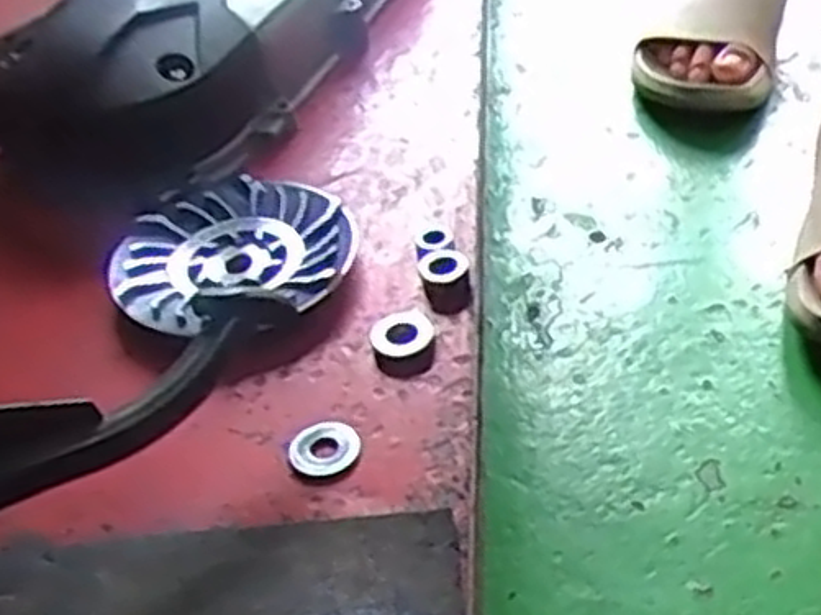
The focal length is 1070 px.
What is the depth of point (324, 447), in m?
0.441
